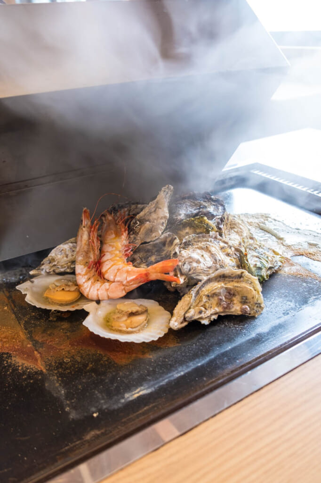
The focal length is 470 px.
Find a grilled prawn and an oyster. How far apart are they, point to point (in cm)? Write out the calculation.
Grilled prawn: pixel (93, 270), depth ≈ 61.7 cm
Oyster: pixel (220, 298), depth ≈ 56.5 cm
Difference in the image plane ≈ 16.1 cm
Depth difference = 61.7 - 56.5 = 5.2 cm
Straight-line distance = √(difference in the image plane² + depth difference²) = √(16.1² + 5.2²) = 16.9 cm
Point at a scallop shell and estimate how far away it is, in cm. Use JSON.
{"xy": [141, 336], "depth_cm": 54.3}
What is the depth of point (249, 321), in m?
0.570
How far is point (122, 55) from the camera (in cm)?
56.8
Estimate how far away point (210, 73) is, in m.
0.616
